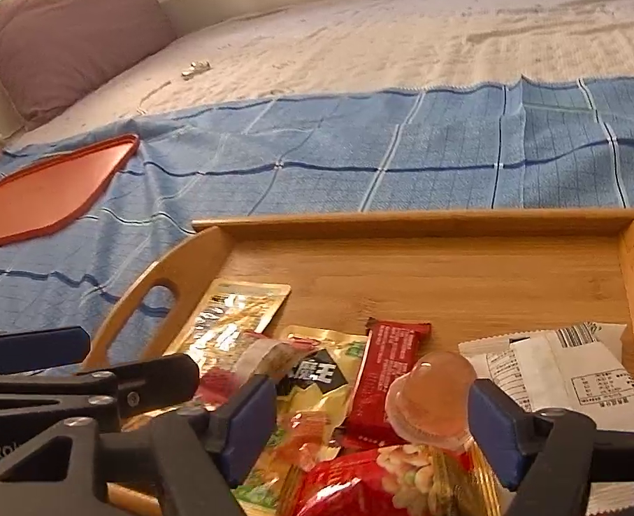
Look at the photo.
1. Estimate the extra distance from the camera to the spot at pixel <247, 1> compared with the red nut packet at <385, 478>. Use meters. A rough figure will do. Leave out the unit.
1.33
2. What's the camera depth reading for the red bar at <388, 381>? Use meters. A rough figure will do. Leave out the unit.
0.26
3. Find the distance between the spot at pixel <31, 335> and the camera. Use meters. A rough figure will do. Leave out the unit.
0.22
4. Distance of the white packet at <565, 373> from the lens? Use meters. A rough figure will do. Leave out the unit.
0.22
